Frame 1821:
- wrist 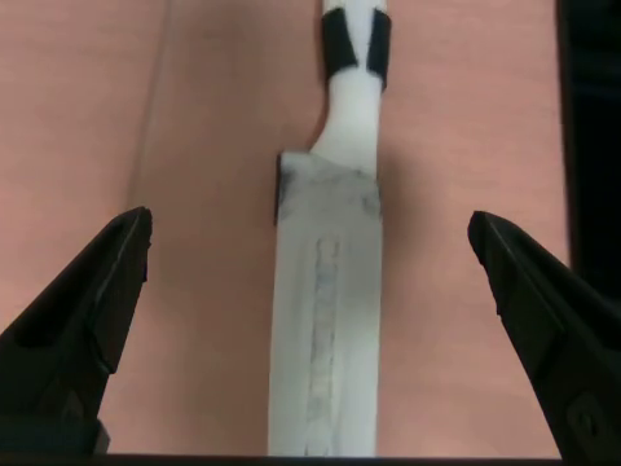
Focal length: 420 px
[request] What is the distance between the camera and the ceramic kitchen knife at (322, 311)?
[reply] It's about 15.8 centimetres away.
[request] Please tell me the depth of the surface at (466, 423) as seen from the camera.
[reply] 16.9 centimetres.
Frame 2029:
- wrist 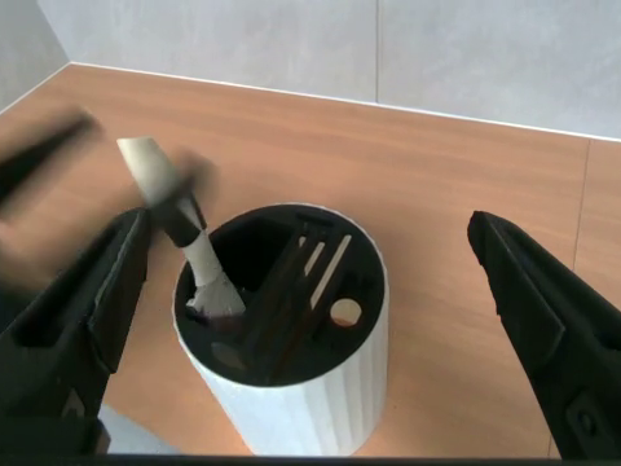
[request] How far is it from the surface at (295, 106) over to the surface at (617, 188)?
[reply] Around 52.0 centimetres.
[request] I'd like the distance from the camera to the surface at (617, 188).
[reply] Depth: 57.3 centimetres.
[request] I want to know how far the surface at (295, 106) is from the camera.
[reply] About 80.5 centimetres from the camera.
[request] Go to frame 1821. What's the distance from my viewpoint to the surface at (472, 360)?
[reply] Somewhere near 17.6 centimetres.
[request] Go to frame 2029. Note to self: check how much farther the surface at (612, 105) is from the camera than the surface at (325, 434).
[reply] Approximately 30.5 centimetres.
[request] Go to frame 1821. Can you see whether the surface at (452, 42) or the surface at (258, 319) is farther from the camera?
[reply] Farther: the surface at (452, 42)
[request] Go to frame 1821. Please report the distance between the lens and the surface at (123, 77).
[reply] About 18.8 centimetres.
